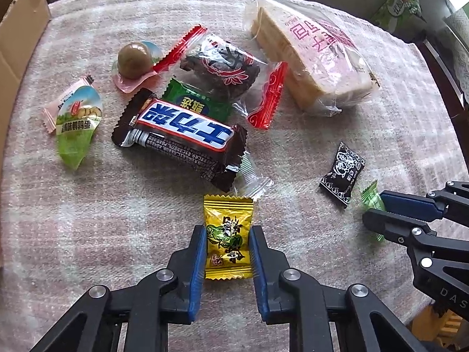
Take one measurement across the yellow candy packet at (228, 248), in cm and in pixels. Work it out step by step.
True size ≈ 4.6 cm
Edge pixels: (228, 196), (228, 279)
Apparent size = 279 - 196 = 83 px
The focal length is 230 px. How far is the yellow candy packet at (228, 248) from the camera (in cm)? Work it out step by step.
Distance from the camera = focal length · true size / apparent size = 230 · 4.6 / 83 = 12.7 cm
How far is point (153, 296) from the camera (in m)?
0.065
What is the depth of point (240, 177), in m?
0.138
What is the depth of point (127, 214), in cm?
12.1
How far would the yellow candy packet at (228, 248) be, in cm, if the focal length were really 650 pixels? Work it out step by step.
Distance from the camera = focal length · true size / apparent size = 650 · 4.6 / 83 = 36.0 cm
